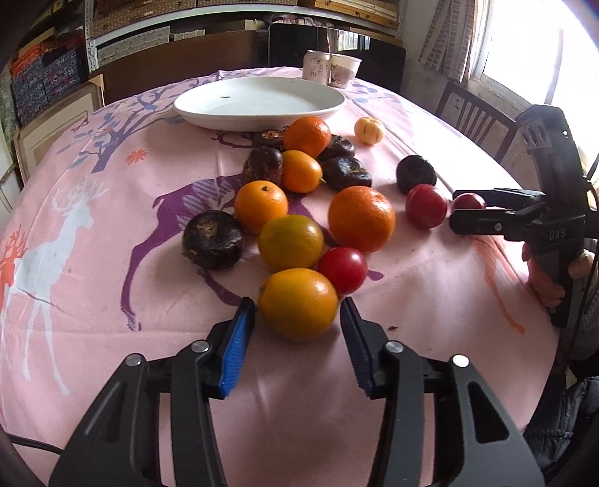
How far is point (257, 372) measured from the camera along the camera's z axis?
0.105 m

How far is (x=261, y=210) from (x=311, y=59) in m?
0.468

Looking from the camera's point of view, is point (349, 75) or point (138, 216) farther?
point (349, 75)

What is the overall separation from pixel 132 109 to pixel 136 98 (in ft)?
0.299

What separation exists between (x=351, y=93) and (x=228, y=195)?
0.418 metres

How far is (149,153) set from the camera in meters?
0.221

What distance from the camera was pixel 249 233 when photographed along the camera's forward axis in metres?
0.160

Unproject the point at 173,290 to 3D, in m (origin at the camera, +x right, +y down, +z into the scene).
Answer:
(-0.078, 0.027, 0.129)

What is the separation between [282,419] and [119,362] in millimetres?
100

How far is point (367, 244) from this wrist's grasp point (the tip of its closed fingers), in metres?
0.058

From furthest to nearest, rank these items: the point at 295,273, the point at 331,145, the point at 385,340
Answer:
the point at 331,145 > the point at 295,273 > the point at 385,340

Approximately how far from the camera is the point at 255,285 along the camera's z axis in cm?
13.7

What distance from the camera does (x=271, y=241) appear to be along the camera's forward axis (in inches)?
4.89

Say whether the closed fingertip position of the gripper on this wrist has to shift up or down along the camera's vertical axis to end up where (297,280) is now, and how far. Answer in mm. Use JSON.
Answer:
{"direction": "up", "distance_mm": 19}

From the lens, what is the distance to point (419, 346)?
116mm

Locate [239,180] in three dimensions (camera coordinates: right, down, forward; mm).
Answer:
(-52, -60, 199)

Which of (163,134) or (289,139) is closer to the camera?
(289,139)

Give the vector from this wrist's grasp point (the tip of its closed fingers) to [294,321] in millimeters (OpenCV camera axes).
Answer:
(-1, -2, -31)

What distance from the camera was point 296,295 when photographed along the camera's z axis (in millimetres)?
102

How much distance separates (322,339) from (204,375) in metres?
0.071

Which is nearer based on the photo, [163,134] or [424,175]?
[424,175]

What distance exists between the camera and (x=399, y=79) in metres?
1.164

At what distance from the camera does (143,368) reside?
0.059 metres

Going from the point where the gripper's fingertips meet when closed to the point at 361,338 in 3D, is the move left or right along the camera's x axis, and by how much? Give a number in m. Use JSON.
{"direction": "right", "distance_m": 0.026}

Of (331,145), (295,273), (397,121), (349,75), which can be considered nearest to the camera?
(295,273)

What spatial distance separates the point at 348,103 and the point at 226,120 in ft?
0.907

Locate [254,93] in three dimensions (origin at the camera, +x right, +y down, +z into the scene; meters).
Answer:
(-0.079, -0.282, 0.354)
